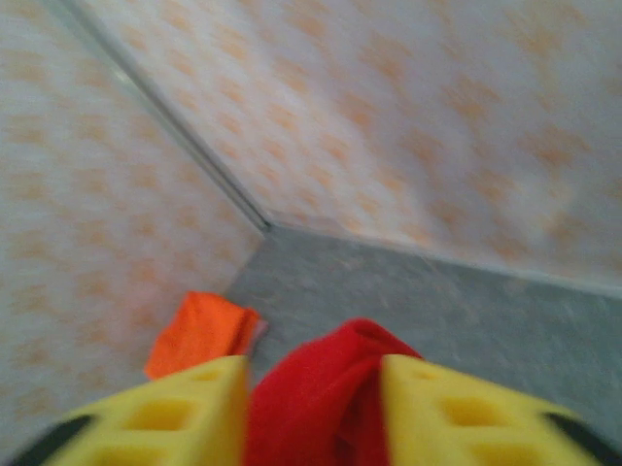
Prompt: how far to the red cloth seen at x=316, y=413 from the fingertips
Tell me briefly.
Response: About 1.2 centimeters straight-line.

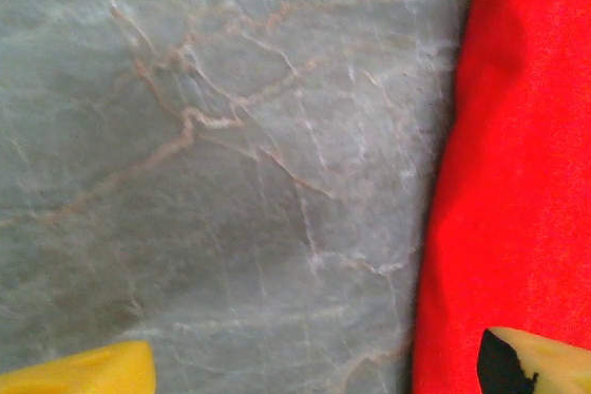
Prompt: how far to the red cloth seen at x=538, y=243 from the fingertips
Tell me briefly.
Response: About 10.0 centimeters straight-line.

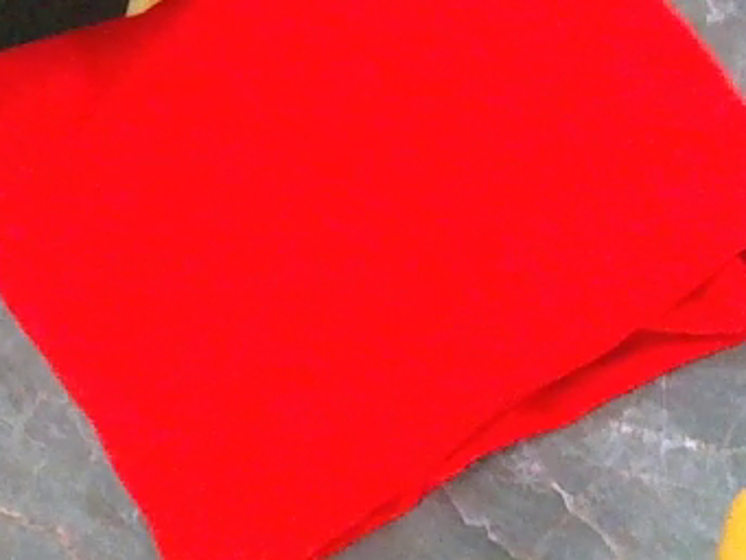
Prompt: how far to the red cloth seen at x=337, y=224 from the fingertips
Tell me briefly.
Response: About 13.5 centimeters straight-line.

